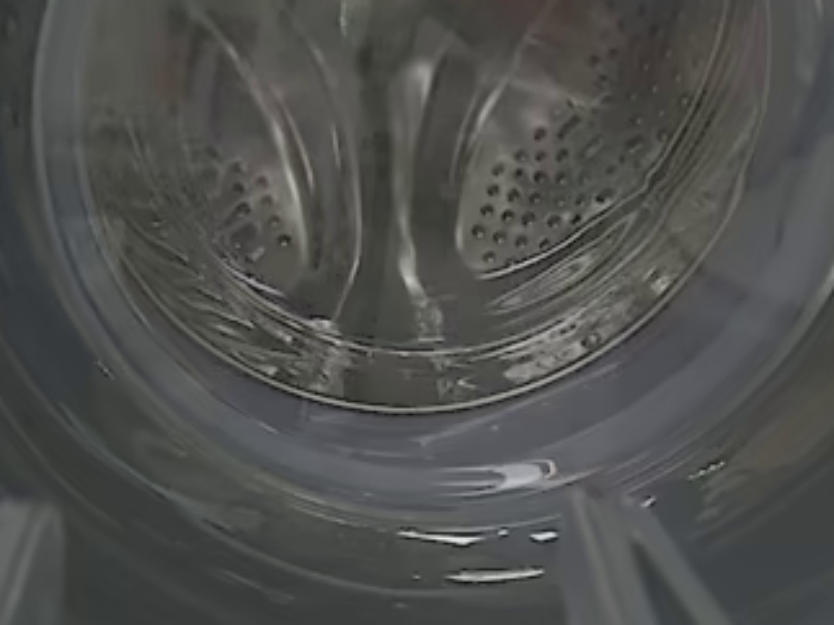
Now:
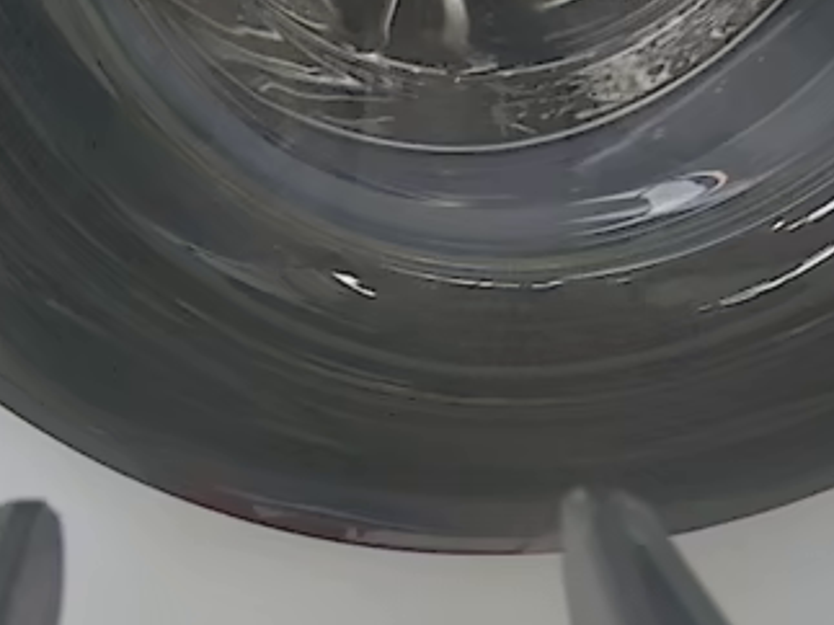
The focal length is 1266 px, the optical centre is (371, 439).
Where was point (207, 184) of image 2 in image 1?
[161, 430]
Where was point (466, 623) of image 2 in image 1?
out of view
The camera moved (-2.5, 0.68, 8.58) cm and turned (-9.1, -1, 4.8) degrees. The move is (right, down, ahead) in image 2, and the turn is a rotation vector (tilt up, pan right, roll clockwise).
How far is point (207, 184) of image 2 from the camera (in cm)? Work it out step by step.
Same point in image 1: (161, 430)
Lens distortion: small
With the camera's turn undone = (161, 430) rotated by (9.1, 1, -4.8) degrees = (173, 245)
Disparity in y = 245 - 184 = 61 px
Pixels from centre = 245 - 439 = -194 px
Depth = (focal length * move down - pixels from centre * move ahead) / disparity = (1266 * 0.68 - (-194) * 8.58) / 61 = (860.88 - (-1664.52)) / 61 = 2525.4 / 61 = 41.4 cm
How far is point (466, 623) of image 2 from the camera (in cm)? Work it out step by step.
Same point in image 1: out of view, so can't triangulate
Depth: about 54.3 cm
